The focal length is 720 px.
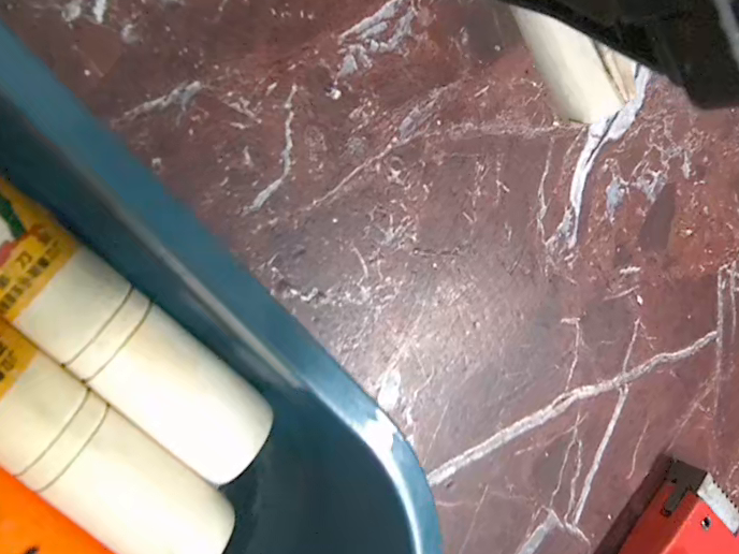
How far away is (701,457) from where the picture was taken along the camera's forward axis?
29.7cm

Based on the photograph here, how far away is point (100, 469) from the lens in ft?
0.595

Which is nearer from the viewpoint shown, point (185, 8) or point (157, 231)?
point (157, 231)

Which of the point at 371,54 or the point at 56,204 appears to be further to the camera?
the point at 371,54

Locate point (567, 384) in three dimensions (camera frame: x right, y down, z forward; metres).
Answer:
(0.074, 0.036, 0.267)

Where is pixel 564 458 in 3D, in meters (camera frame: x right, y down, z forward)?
(0.073, 0.062, 0.270)

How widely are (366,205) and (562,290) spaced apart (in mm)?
83

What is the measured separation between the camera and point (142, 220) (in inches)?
5.33

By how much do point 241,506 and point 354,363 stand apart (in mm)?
51

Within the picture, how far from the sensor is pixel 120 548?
0.614 ft

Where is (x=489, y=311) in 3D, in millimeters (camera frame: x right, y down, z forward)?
(43, 10, 251)

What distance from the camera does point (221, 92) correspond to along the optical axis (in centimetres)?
21.0

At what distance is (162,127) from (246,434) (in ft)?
0.269

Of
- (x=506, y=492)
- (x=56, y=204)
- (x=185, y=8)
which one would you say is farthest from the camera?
(x=506, y=492)

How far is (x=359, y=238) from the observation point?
0.756 feet

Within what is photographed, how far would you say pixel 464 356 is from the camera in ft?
0.818

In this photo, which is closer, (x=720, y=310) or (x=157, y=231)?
(x=157, y=231)

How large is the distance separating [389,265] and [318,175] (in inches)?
1.43

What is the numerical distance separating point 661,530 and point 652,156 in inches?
5.24

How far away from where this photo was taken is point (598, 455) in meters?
0.276

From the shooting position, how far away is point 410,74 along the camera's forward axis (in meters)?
0.232

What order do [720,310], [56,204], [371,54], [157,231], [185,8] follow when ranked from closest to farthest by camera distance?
[157,231] < [56,204] < [185,8] < [371,54] < [720,310]
